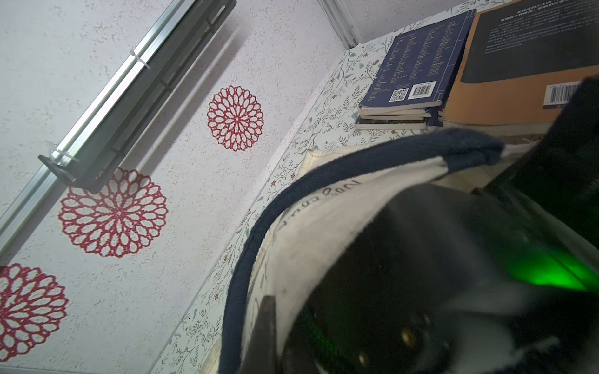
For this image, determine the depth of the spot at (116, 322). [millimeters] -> 502 mm
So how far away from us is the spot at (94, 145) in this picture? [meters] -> 0.386 m
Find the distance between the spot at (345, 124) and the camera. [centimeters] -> 54.3 cm
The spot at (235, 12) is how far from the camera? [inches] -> 21.3 in
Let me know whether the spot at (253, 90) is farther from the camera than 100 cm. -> no
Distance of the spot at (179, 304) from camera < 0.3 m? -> no
